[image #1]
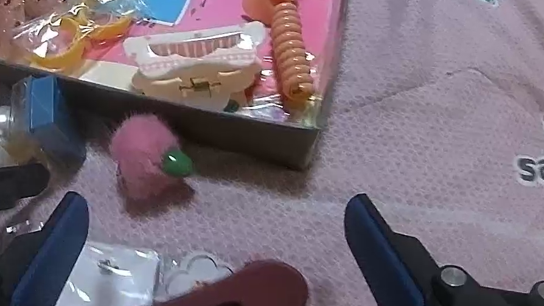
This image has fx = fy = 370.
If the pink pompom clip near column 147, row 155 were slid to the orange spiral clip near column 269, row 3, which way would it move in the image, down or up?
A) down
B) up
B
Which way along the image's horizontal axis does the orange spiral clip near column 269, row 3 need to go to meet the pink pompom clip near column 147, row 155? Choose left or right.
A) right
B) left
B
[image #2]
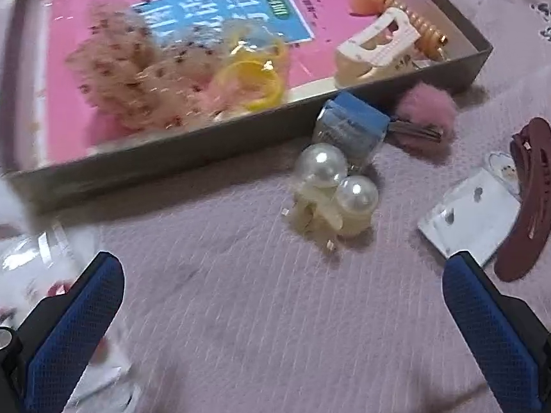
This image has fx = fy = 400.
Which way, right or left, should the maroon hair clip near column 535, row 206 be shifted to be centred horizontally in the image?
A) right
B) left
B
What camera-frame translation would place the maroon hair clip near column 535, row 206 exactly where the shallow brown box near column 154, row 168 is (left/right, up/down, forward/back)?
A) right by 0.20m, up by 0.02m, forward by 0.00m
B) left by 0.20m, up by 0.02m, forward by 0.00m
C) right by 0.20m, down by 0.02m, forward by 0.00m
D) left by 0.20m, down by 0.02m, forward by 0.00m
B
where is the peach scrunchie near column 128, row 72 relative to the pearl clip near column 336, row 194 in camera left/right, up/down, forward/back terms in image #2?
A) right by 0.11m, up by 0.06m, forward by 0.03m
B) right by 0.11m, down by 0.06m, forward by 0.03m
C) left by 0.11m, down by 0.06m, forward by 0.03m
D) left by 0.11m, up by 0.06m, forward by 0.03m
D
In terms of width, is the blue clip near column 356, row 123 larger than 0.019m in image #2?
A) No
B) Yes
B
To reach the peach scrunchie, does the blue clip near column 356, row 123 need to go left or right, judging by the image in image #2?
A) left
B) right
A
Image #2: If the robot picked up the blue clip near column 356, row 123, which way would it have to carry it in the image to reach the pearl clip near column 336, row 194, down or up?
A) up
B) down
B
